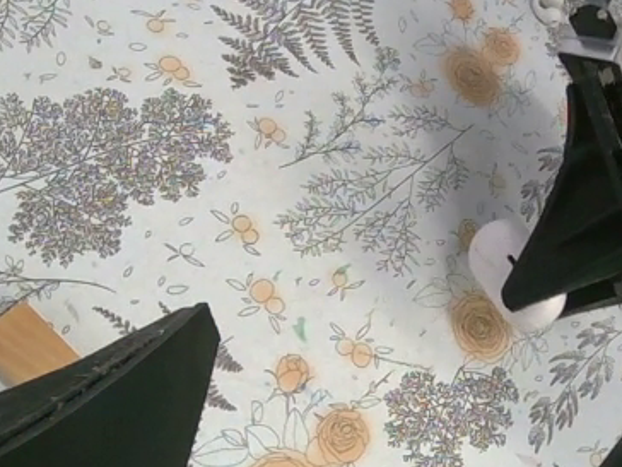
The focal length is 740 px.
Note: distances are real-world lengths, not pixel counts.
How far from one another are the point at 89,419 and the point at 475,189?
37.4 centimetres

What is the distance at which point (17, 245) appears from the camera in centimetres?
35.1

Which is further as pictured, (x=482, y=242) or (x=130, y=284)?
(x=482, y=242)

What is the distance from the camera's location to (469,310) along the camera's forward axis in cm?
41.5

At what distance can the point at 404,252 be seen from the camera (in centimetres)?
41.5

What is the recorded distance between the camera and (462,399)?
0.394 m

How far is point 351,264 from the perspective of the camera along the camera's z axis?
0.402 meters

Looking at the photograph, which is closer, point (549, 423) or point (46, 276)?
point (46, 276)

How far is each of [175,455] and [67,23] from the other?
31.9 cm

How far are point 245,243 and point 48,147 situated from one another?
0.101m

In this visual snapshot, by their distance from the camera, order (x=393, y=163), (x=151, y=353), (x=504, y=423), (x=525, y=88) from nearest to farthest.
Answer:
1. (x=151, y=353)
2. (x=504, y=423)
3. (x=393, y=163)
4. (x=525, y=88)

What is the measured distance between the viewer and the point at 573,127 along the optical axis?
0.357 metres

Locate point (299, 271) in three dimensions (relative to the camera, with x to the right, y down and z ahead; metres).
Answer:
(-0.004, 0.020, 0.390)

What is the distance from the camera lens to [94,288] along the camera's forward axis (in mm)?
355

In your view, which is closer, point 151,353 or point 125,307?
point 151,353

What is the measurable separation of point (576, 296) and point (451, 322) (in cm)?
7.3

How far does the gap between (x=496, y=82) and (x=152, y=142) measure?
0.766 ft

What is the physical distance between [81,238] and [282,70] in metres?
0.149

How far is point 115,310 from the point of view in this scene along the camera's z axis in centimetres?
35.4

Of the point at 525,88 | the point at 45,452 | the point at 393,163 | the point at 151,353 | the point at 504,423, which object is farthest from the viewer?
the point at 525,88

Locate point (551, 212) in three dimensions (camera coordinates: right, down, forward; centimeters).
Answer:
(12.3, -1.0, 36.1)

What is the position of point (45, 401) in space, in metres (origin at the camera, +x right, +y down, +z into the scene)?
(-0.033, 0.021, 0.101)

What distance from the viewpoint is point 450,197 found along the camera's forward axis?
439 mm
